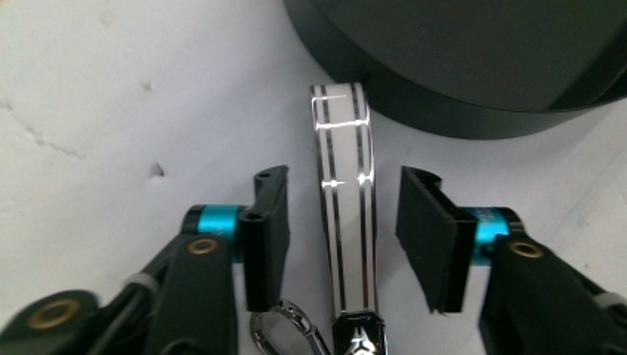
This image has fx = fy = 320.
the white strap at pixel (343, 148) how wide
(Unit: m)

0.015 m

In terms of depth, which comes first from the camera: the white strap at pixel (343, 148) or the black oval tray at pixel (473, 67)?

the white strap

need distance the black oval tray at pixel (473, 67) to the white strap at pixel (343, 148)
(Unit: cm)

6.6 cm

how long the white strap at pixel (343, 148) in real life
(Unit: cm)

6.9 cm

